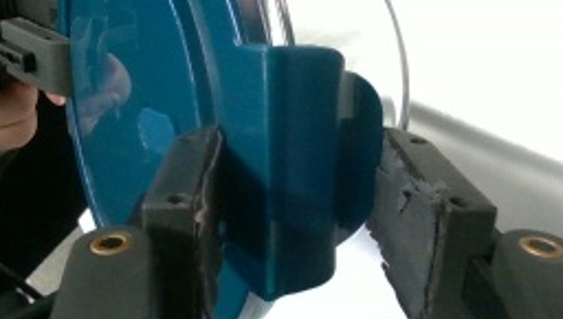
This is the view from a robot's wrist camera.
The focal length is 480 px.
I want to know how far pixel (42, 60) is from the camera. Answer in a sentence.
I'd estimate 187mm.
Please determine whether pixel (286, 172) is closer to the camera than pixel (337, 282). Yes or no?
Yes
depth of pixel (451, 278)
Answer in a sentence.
I'd say 80mm.
